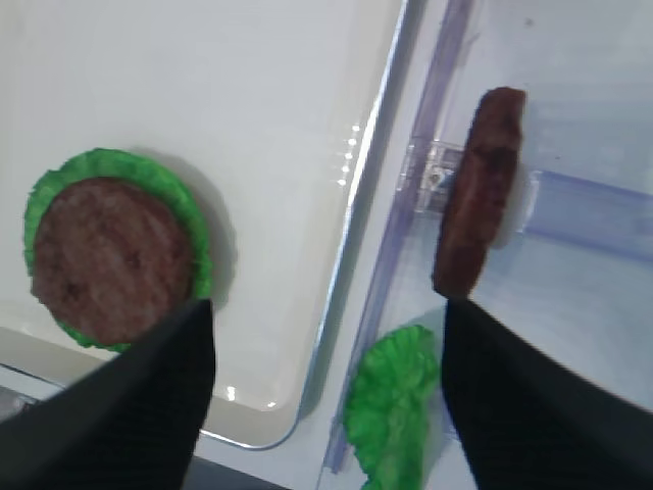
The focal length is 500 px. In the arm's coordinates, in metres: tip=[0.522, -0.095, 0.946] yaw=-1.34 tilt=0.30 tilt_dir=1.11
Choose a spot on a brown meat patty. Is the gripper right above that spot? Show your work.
Brown meat patty: at (114, 252)
Going straight down, the gripper lands at: (394, 220)
Gap right in the image ≈ -0.143 m
Gap up in the image ≈ -0.015 m
Image right, in the arm's axes = (cos(yaw), sin(yaw)) = (cos(-1.34), sin(-1.34)) = (0.229, -0.973)
Image up, in the arm's axes = (-sin(yaw), cos(yaw)) = (0.973, 0.229)
Move = gap right × image right + gap up × image up = -0.143 × (0.229, -0.973) + (-0.015) × (0.973, 0.229) = (-0.047, 0.136) m
New position = tip + move = (0.522, -0.095) + (-0.047, 0.136) = (0.475, 0.041) m
Length of the move = √((-0.047)² + 0.136²) = 0.144 m
Lined up (within 0.02 m)? 0.144 ≥ 0.02, so no
